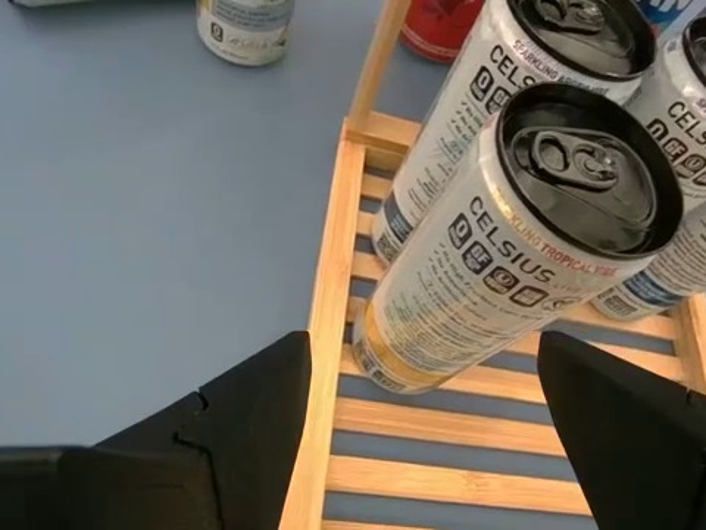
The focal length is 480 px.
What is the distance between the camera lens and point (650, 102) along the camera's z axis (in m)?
0.165

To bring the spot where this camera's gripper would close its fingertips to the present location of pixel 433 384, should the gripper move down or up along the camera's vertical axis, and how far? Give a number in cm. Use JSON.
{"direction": "down", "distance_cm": 3.3}

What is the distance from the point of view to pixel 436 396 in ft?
0.773

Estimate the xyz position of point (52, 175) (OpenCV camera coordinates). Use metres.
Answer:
(-0.151, -0.045, 0.248)

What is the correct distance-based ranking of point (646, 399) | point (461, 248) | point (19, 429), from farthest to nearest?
point (19, 429)
point (461, 248)
point (646, 399)

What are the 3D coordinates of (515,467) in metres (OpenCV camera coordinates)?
(0.080, 0.099, 0.228)

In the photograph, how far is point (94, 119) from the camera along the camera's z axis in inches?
10.52

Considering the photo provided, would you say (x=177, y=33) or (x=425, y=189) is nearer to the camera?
(x=425, y=189)

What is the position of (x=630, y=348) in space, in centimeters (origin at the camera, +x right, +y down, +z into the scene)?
(16.9, 5.1, 27.8)

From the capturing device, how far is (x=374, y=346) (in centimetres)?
20.0

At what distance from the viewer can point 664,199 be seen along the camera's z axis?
111mm

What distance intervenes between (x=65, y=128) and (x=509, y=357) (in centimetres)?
26.8

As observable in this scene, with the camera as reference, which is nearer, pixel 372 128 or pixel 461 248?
pixel 461 248

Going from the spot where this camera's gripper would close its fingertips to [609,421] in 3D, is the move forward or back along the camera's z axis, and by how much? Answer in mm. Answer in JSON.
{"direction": "back", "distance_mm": 33}

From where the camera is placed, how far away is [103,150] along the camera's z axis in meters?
0.261

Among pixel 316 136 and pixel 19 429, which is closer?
pixel 19 429

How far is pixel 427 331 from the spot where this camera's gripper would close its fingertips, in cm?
5.0

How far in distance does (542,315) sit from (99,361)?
186 millimetres

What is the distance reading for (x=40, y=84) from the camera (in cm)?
26.9

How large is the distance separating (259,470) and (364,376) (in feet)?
0.522

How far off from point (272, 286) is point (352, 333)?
0.048 metres

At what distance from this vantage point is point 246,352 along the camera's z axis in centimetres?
22.9

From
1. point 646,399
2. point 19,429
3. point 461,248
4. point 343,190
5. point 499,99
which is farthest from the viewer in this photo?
point 343,190

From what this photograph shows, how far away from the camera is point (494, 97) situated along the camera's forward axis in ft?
0.519

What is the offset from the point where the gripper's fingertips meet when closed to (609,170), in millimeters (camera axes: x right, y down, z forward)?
(45, -43, 3)

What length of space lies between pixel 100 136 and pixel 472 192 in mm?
229

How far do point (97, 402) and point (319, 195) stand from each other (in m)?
0.151
